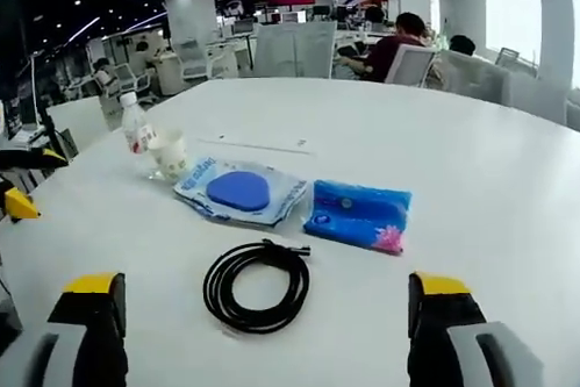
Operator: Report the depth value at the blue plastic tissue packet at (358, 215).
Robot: 308 mm
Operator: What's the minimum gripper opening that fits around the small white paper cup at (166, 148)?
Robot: 63 mm
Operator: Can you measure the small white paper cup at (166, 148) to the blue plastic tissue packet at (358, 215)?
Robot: 338 mm
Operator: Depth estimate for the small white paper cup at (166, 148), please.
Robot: 423 mm
